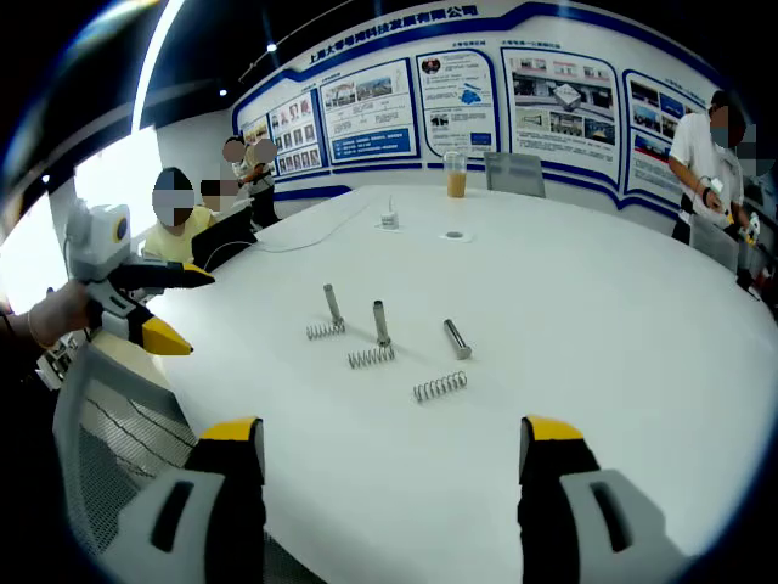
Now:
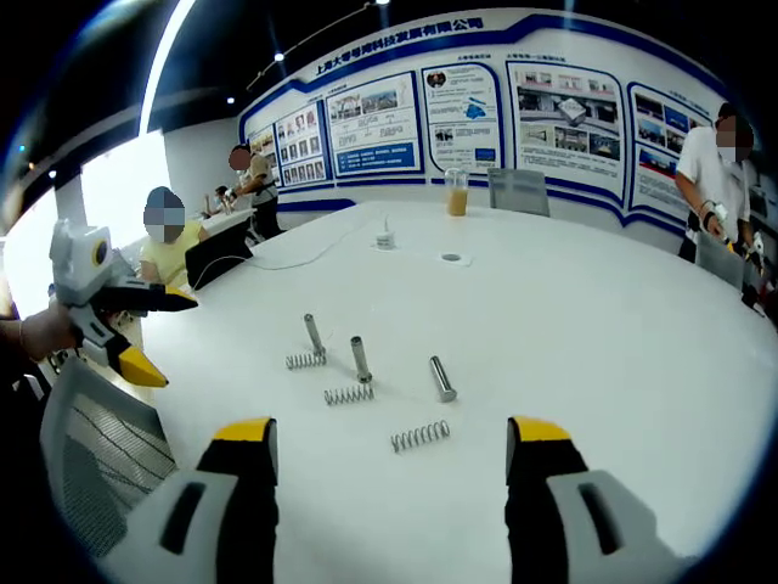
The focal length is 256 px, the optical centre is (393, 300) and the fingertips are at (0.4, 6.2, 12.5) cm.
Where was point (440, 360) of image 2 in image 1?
[454, 323]
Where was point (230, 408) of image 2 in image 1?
[250, 381]
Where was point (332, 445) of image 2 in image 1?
[357, 403]
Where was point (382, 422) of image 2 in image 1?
[402, 379]
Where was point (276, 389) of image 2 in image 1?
[296, 359]
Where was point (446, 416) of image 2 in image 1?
[463, 369]
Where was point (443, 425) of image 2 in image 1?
[461, 375]
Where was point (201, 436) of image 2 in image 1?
[222, 412]
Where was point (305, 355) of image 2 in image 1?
[324, 325]
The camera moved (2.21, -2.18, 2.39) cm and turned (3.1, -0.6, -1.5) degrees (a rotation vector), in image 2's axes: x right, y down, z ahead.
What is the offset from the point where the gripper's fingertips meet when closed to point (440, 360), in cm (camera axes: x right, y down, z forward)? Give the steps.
In image 1: (454, 323)
Lens distortion: too large to triangulate
Depth by eye: about 29.3 cm
Right of the camera: about 5.6 cm
Down from the camera: about 7.1 cm
Offset = (right, down, depth) - fingertips = (5.6, 7.1, 29.3) - (0.4, 6.2, 12.5) = (5.2, 0.9, 16.8) cm
Would the fingertips close on that exact spot? no
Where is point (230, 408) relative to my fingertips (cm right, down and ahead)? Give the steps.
In image 1: (250, 381)
Lens distortion: too large to triangulate
Depth by eye: about 24.1 cm
Right of the camera: about -19.5 cm
Down from the camera: about 12.8 cm
Offset = (right, down, depth) - fingertips = (-19.5, 12.8, 24.1) - (0.4, 6.2, 12.5) = (-19.9, 6.6, 11.6) cm
Would the fingertips close on that exact spot? no
